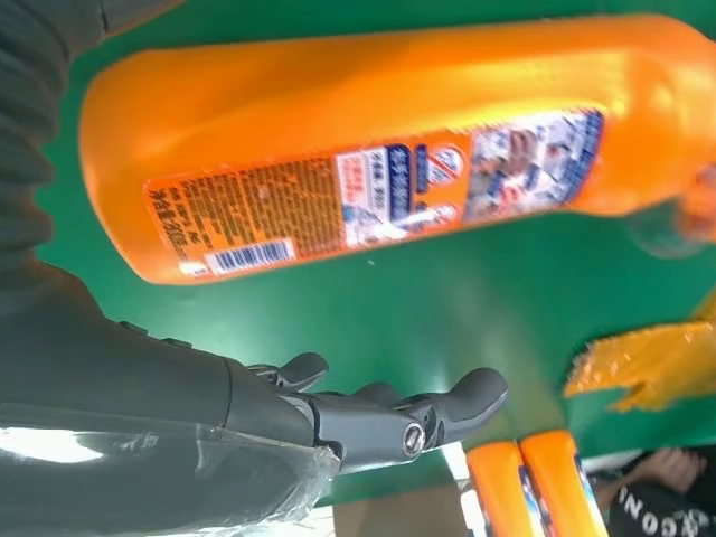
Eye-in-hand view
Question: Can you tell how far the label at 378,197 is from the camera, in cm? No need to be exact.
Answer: It's roughly 18 centimeters from the lens.

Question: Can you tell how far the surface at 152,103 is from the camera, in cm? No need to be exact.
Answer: It's roughly 16 centimeters from the lens.

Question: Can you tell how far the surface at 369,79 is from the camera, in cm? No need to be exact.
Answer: It's roughly 16 centimeters from the lens.

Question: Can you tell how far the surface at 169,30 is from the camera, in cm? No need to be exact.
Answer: It's roughly 19 centimeters from the lens.

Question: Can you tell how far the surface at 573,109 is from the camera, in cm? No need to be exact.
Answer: It's roughly 17 centimeters from the lens.

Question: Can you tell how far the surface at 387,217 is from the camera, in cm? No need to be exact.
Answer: It's roughly 18 centimeters from the lens.

